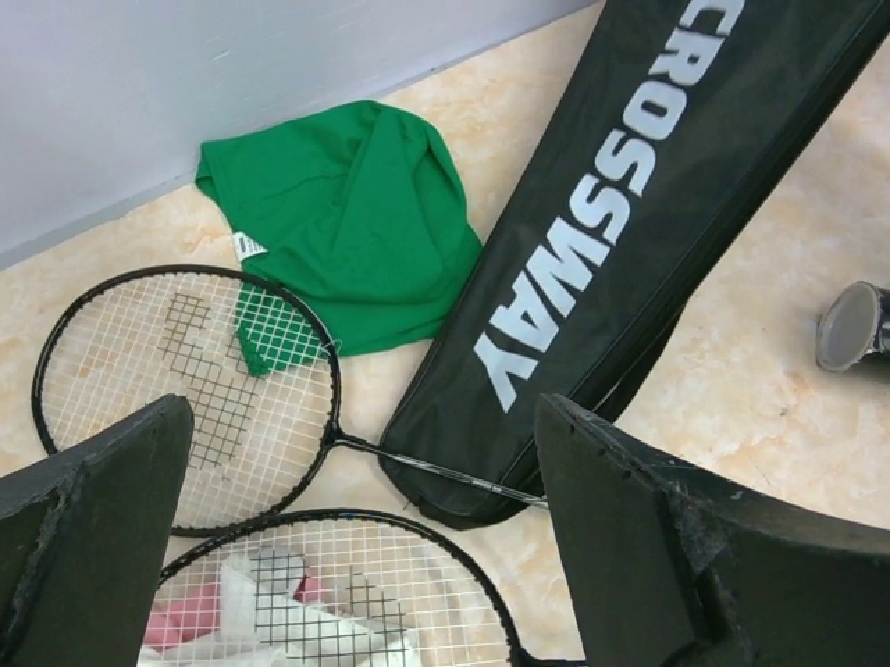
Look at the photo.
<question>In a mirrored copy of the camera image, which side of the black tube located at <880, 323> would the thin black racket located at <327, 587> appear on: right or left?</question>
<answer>right</answer>
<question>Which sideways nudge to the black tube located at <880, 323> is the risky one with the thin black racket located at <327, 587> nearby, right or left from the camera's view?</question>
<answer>left</answer>
